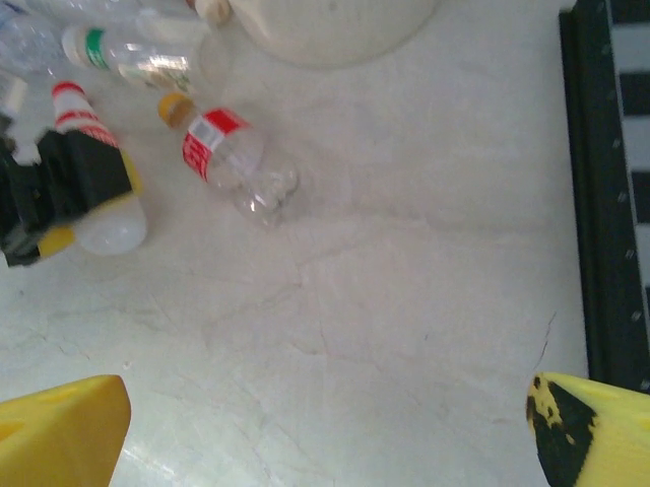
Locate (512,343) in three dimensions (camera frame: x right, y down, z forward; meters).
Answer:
(0.138, 0.071, 0.285)

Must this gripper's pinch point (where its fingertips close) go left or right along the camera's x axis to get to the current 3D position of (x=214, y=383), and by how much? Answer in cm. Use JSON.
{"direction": "left", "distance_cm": 8.5}

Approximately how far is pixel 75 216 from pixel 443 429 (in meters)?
0.288

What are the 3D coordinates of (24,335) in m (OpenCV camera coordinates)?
(-0.268, 0.082, 0.358)

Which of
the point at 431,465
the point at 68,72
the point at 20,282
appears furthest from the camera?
the point at 68,72

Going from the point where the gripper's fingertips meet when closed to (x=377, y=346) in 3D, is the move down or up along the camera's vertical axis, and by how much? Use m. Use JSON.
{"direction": "down", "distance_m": 0.042}

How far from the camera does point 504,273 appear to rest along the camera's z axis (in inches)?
11.79

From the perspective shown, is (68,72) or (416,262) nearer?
(416,262)

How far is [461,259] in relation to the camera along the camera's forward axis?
12.14 inches

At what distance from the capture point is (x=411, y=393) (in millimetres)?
288

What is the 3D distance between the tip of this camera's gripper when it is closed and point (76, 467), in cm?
5.2

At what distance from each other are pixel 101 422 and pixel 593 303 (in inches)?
11.85

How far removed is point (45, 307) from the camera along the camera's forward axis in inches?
14.28

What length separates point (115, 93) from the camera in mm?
422

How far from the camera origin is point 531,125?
0.329 metres

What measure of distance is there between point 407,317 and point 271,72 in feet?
0.881

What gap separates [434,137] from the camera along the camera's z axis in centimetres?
34.2

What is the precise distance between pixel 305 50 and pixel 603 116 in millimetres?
248

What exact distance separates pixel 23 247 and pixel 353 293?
23.7 centimetres

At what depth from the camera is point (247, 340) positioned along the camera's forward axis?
32.1cm

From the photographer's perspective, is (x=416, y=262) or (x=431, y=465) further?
(x=416, y=262)

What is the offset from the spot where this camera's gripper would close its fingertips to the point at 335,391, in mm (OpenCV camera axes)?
(10, 74, 205)

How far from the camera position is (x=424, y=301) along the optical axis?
304 mm

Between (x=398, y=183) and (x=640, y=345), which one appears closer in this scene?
(x=640, y=345)

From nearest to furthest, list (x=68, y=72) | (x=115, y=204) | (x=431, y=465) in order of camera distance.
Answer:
1. (x=431, y=465)
2. (x=115, y=204)
3. (x=68, y=72)

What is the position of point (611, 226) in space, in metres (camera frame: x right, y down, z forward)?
(0.191, -0.012, 0.259)

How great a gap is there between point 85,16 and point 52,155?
0.811 feet
